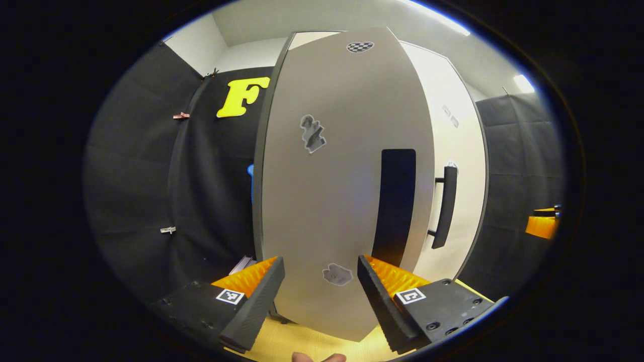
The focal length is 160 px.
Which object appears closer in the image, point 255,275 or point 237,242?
point 255,275

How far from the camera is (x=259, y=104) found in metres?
0.73

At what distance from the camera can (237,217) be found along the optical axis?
0.72 m

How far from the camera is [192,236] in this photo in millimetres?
647

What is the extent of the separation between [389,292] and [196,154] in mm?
951

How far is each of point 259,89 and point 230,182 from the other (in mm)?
617

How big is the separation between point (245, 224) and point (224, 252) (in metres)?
0.26

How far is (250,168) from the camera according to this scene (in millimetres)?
733

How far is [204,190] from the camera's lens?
2.230 feet

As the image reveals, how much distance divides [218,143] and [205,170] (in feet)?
0.58

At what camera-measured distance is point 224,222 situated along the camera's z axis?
707 millimetres

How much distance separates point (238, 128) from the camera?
0.71m

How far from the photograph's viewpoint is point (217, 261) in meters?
0.70

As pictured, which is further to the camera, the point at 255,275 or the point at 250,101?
the point at 250,101

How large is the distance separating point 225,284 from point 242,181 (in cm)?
72.9

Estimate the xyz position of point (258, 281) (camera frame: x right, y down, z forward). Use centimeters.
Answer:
(-4.8, 8.6, 9.5)

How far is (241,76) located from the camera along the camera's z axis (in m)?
0.71

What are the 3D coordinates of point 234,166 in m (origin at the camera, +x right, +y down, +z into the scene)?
(-0.432, -0.096, 0.718)

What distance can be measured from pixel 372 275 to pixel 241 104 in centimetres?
96.2

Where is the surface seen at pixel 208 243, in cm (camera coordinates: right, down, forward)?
(-63.9, 38.5, 68.4)

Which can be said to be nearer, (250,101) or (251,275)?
(251,275)
